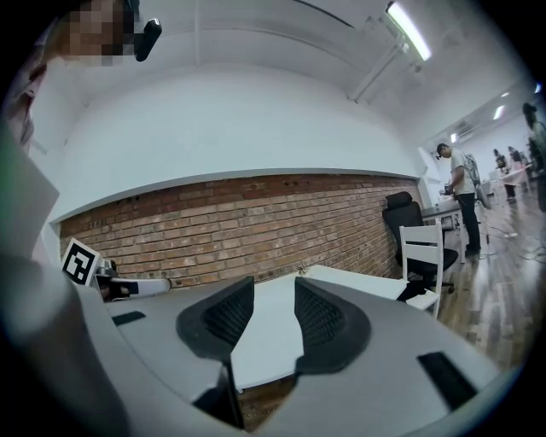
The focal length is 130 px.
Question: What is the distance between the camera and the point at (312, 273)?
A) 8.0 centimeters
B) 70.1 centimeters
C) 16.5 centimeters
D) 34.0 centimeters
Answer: B)

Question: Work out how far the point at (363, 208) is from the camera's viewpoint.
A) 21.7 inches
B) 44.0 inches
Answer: B)

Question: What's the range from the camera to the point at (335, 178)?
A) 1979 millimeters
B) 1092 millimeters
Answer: B)

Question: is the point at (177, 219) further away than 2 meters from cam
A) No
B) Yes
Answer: A)

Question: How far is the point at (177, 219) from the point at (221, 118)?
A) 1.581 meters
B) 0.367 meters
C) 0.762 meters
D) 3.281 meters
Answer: C)

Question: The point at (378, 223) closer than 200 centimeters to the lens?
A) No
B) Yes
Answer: B)

